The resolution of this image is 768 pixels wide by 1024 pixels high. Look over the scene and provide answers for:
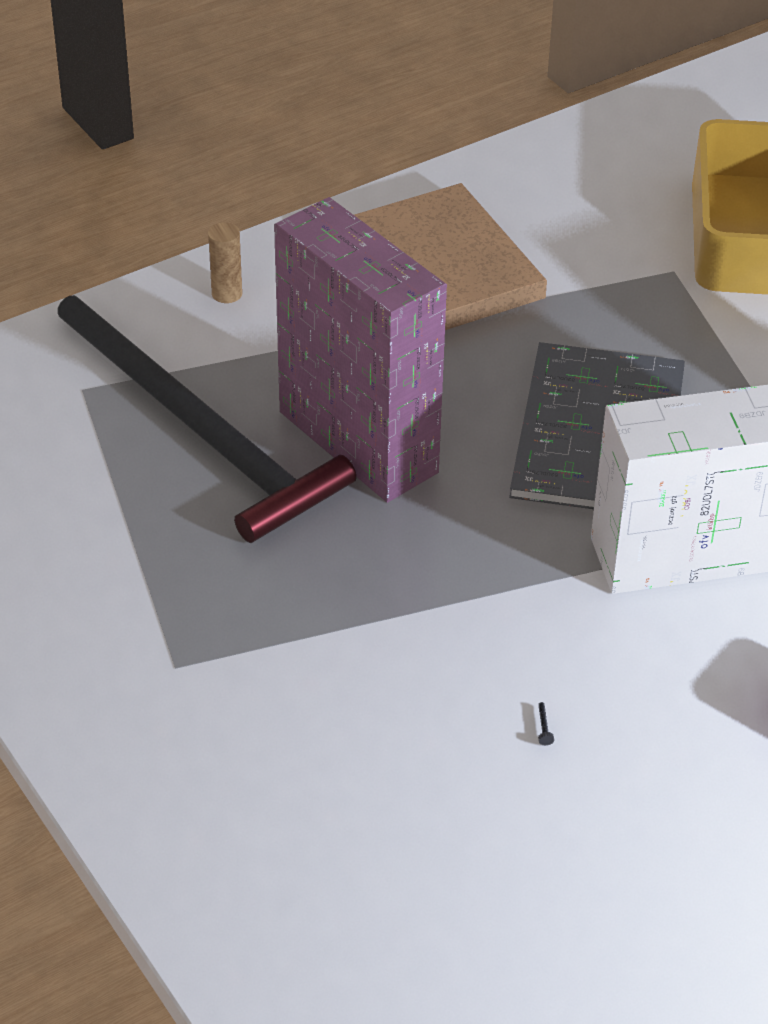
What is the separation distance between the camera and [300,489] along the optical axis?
5.840ft

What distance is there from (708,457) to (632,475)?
0.197ft

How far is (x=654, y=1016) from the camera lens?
1.461 m

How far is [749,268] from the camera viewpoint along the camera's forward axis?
6.527 feet

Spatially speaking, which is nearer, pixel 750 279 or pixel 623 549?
pixel 623 549

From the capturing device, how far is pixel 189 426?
6.088 ft

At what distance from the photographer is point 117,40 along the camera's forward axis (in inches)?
126.69

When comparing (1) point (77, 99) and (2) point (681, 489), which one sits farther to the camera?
(1) point (77, 99)

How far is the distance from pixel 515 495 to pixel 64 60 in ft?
5.778

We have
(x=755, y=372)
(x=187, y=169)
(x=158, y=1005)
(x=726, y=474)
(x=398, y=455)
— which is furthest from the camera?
(x=187, y=169)

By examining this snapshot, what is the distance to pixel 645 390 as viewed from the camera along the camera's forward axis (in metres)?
1.894

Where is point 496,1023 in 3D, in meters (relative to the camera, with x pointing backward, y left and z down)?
(-1.456, -0.076, 0.346)

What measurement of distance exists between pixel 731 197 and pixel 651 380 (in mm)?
301

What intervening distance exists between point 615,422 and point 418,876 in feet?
1.259

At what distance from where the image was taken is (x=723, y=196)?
211.1 centimetres

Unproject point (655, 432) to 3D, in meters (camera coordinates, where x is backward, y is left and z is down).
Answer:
(-1.653, -0.209, -0.061)

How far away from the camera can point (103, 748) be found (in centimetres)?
161.9

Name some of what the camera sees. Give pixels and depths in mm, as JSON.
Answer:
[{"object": "bolt", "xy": [545, 735], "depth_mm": 1618}, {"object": "cylinder", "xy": [225, 262], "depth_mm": 1956}]
